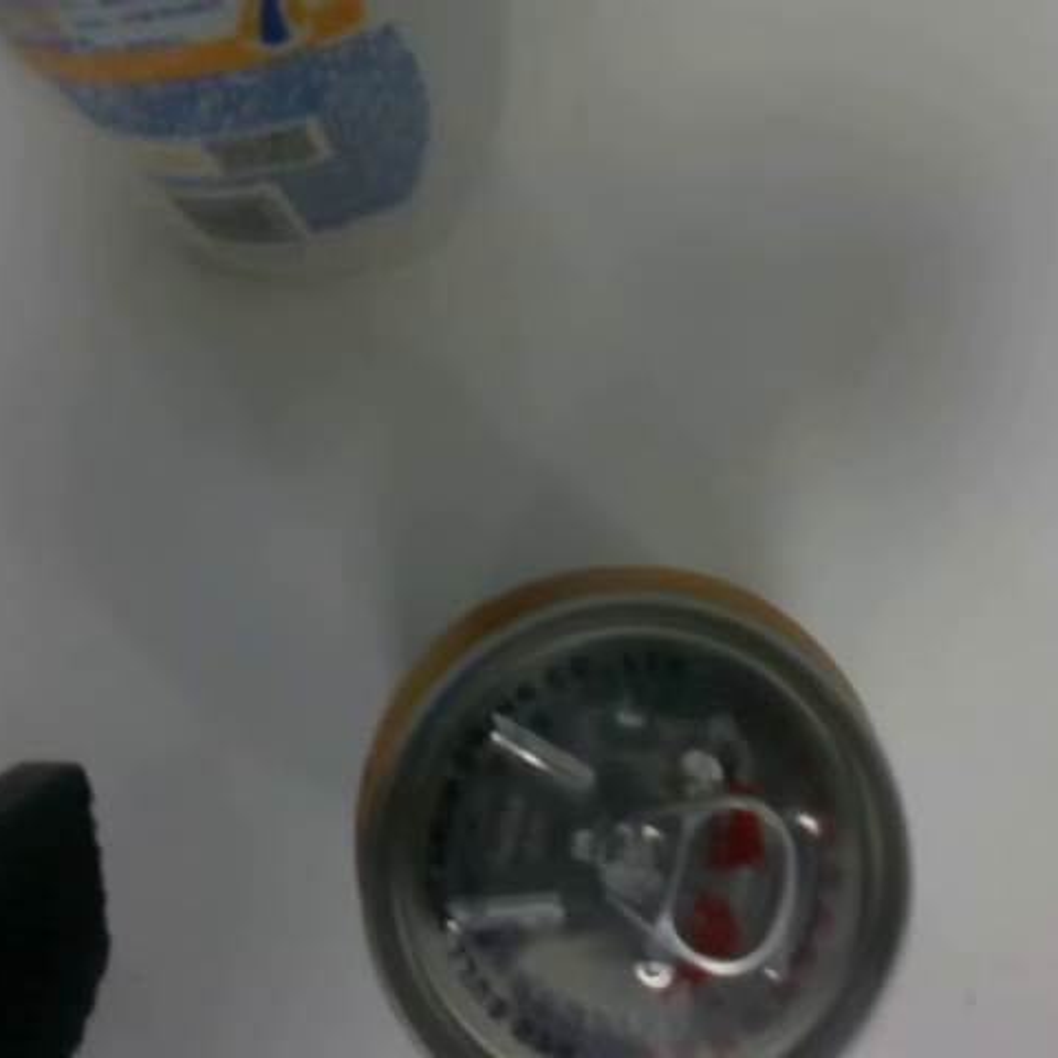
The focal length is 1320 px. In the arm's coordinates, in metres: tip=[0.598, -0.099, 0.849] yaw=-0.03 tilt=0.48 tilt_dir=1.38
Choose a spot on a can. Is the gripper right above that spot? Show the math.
Can: pixel (635, 847)
Where the gripper would land: (641, 838)
Error right in the image: about -0.001 m
Error up in the image: about -0.001 m
Image right, in the arm's axes = (cos(yaw), sin(yaw)) = (cos(-0.03), sin(-0.03)) = (1.000, -0.030)
Image up, in the arm's axes = (-sin(yaw), cos(yaw)) = (0.030, 1.000)
Move = error right * image right + error up * image up = -0.001 * (1.000, -0.030) + (-0.001) * (0.030, 1.000) = (-0.001, -0.001) m
Target = tip + move = (0.598, -0.099) + (-0.001, -0.001) = (0.597, -0.100) m
Length of the move = sqrt((-0.001)^2 + (-0.001)^2) = 0.001 m
Lined up (within 0.02 m)? 0.001 < 0.02, so yes
